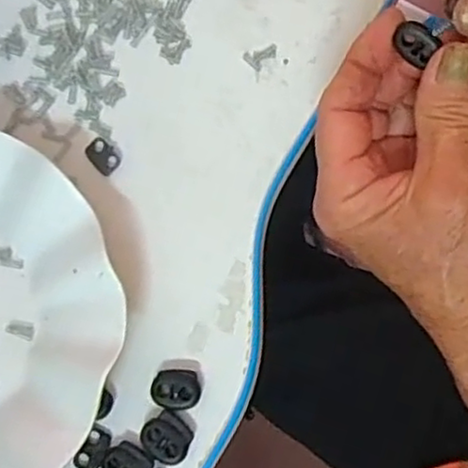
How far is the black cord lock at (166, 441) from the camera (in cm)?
28.6
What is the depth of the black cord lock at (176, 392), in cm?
29.1
